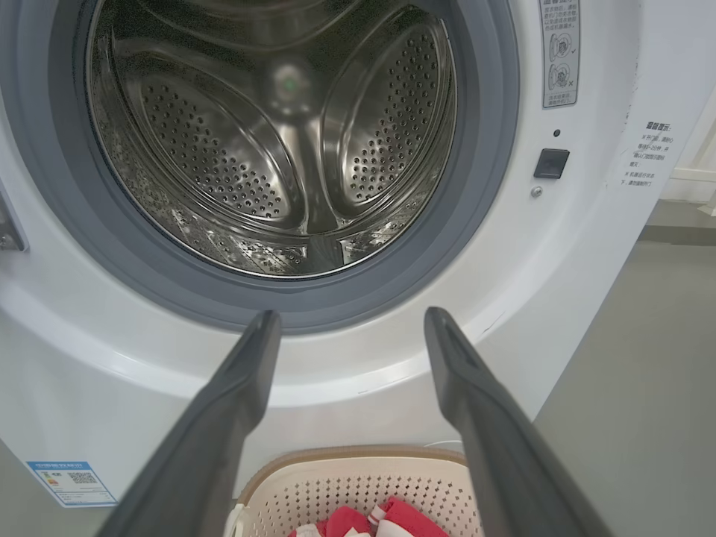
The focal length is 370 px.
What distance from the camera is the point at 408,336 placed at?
0.377 meters

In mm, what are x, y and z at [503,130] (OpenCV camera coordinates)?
(107, -101, 271)

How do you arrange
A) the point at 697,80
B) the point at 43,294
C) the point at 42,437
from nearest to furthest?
the point at 697,80, the point at 43,294, the point at 42,437

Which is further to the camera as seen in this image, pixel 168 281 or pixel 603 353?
pixel 603 353

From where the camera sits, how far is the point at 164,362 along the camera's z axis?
366mm

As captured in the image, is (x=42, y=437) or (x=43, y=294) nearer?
(x=43, y=294)

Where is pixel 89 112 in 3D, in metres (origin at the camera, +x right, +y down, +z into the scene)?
(-0.206, -0.120, 0.273)

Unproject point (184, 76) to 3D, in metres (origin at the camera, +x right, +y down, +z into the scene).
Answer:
(-0.283, -0.315, 0.593)

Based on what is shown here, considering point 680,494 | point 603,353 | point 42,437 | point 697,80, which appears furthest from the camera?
point 603,353

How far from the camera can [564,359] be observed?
387 millimetres

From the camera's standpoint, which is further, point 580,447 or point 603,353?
point 603,353

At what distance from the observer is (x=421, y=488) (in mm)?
459

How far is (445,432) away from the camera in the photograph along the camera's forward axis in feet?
1.444

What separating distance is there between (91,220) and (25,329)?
0.456 feet

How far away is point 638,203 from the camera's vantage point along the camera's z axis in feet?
0.960

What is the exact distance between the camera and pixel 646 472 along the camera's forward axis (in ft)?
1.962

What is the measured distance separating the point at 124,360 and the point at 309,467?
248 mm

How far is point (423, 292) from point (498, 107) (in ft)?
0.555

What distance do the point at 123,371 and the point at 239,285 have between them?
144mm

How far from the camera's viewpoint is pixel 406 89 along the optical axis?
0.561 m

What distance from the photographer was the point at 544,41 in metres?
0.244

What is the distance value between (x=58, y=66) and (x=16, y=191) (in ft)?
0.331

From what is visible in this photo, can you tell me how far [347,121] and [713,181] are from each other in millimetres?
1528
